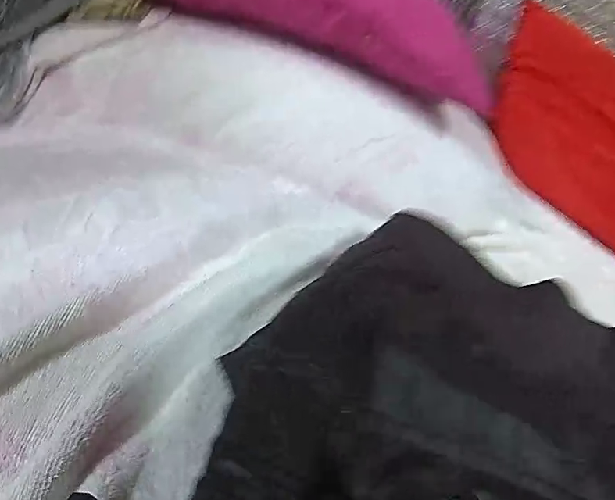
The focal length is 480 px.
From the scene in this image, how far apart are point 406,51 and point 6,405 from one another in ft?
1.294

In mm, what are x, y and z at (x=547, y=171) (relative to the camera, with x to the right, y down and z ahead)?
(328, -125, 603)

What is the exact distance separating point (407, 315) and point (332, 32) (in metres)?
0.293

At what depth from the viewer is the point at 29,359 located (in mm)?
180

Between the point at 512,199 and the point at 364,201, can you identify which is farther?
the point at 512,199

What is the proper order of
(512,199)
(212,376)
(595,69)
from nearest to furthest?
1. (212,376)
2. (512,199)
3. (595,69)

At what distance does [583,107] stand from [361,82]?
42.8cm

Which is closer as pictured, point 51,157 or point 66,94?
point 51,157

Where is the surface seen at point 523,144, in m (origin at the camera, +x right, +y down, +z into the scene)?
(0.298, -0.161, 0.614)

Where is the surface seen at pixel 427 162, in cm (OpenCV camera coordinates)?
(11.0, -8.4, 43.3)

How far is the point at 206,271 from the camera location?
25.4cm

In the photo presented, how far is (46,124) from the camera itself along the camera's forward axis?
38.1cm

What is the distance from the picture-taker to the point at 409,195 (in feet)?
1.378

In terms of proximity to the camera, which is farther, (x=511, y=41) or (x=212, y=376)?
(x=511, y=41)

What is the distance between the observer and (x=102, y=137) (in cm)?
37.7

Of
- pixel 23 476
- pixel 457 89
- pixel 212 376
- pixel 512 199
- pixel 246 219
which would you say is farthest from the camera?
pixel 512 199

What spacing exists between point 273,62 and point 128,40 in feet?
0.467

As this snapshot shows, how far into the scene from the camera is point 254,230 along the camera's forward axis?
0.311m

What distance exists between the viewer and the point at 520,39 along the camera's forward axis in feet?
2.186

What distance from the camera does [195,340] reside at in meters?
0.206

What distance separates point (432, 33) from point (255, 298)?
0.322 m

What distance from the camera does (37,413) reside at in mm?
160

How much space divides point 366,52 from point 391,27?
0.033 metres
